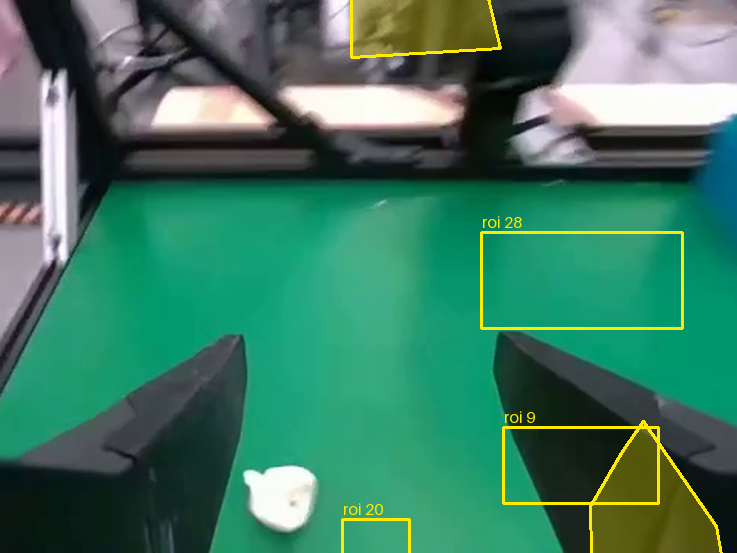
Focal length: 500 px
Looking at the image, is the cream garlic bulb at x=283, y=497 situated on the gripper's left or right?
left
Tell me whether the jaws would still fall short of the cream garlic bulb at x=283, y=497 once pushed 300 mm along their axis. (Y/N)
N.
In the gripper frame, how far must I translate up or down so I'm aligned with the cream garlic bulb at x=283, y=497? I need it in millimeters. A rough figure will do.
down: 147
